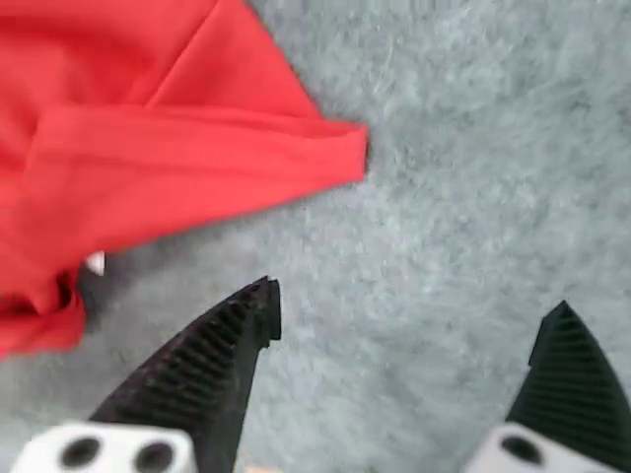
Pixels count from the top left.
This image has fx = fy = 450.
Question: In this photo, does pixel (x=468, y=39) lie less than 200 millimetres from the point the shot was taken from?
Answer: yes

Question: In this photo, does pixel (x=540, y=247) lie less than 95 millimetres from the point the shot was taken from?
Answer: no

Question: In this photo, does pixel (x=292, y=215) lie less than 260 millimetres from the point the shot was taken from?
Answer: yes

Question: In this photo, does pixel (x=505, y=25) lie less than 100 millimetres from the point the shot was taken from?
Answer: no

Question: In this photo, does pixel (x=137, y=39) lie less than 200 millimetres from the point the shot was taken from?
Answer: yes

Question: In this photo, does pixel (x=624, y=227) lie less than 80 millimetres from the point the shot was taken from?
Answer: no

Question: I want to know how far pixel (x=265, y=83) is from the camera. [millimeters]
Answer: 159

